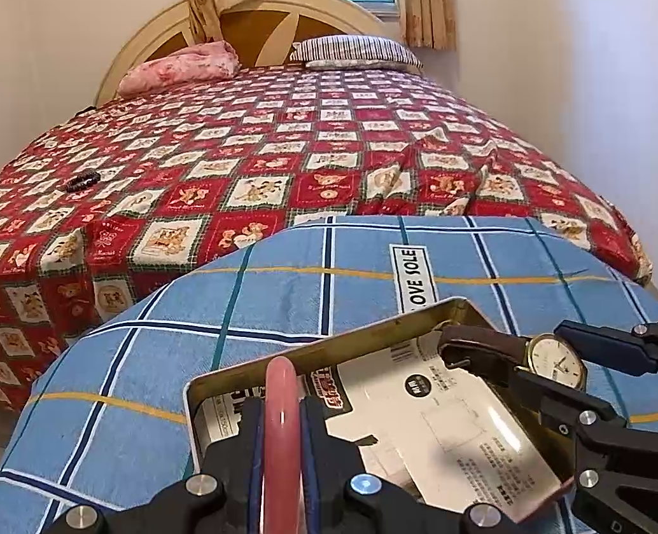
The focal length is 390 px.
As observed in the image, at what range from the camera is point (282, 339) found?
291mm

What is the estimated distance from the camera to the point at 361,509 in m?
0.066

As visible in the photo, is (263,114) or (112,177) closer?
(112,177)

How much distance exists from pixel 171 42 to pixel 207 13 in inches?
11.15

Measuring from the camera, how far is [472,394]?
25.0 cm

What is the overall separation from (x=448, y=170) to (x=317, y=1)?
1.853m

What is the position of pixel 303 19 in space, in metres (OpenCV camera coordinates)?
(-0.092, -1.398, 1.883)

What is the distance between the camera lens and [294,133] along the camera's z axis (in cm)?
79.7

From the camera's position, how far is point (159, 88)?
1.629m

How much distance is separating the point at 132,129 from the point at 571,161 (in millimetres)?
1966

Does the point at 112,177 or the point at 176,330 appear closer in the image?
the point at 176,330

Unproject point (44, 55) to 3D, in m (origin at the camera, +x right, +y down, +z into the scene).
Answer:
(-1.775, -1.471, 1.782)

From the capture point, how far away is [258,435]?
90 millimetres

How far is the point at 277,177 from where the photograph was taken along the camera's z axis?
55.2 centimetres

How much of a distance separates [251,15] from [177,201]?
1.899 meters

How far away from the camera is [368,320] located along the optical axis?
30.8 centimetres

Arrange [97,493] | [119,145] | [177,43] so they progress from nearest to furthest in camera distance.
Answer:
[97,493]
[119,145]
[177,43]
